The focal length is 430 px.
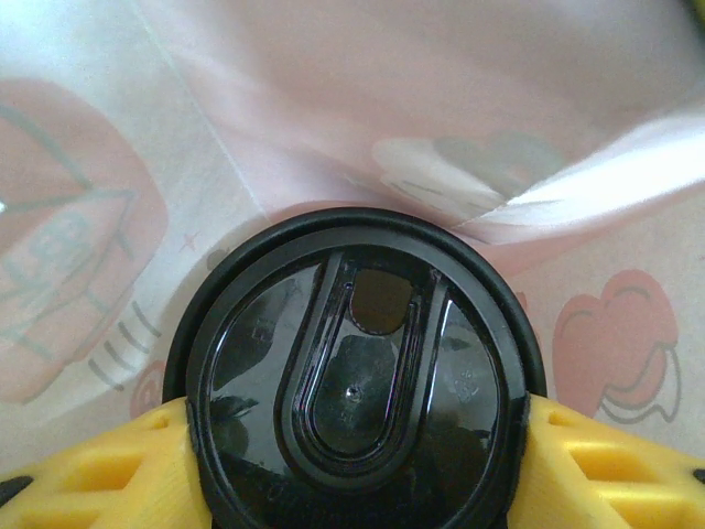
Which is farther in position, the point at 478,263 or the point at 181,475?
the point at 478,263

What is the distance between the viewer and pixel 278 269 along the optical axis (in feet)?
0.292

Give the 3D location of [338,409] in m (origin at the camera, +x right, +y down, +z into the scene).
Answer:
(-0.003, 0.028, 0.085)

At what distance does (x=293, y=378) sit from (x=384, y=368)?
18mm

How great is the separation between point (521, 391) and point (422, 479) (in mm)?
26

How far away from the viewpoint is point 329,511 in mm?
79

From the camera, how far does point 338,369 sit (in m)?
0.087

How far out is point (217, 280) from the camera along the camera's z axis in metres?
0.091

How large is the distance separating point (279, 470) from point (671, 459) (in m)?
0.065

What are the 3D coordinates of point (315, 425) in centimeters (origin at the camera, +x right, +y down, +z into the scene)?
(-0.7, 3.1, 8.4)

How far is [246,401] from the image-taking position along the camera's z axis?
84mm

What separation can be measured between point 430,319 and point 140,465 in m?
0.057

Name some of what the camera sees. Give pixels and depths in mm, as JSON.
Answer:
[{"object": "takeout coffee", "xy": [357, 364], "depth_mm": 87}]

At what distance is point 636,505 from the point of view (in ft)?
0.189

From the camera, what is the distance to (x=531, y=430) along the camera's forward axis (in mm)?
75

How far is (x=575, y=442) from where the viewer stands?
0.071 metres
